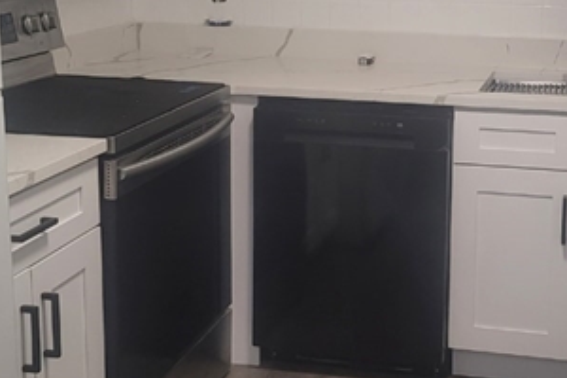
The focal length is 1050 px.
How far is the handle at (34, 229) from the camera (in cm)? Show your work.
Opposite edges: (11, 242), (57, 217)
Real size ~ 10.9 cm
Apparent size = sqrt((57 - 11)**2 + (242 - 217)**2) = 52 px
Depth = focal length * real size / apparent size = 1050 * 10.9 / 52 = 220.1 cm
